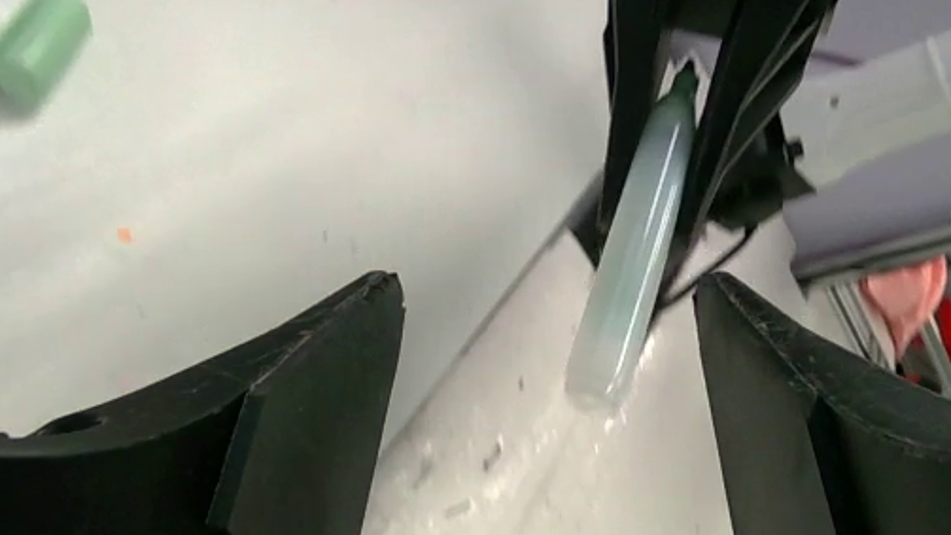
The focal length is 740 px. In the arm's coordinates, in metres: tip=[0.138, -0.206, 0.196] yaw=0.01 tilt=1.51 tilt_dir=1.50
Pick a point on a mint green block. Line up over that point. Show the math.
Mint green block: at (31, 55)
Spot straight below the gripper: (120, 444)
Error right in the picture ≈ -0.075 m
Error up in the picture ≈ 0.109 m
Picture right, in the arm's axes = (cos(yaw), sin(yaw)) = (cos(0.01), sin(0.01)) = (1.000, 0.010)
Picture up, in the arm's axes = (-sin(yaw), cos(yaw)) = (-0.010, 1.000)
Move = error right · picture right + error up · picture up = -0.075 · (1.000, 0.010) + 0.109 · (-0.010, 1.000) = (-0.076, 0.108) m
Target = tip + move = (0.138, -0.206) + (-0.076, 0.108) = (0.062, -0.098) m
Length of the move = √((-0.076)² + 0.108²) = 0.132 m
Lined up to begin with (within 0.02 m)? 0.132 ≥ 0.02, so no
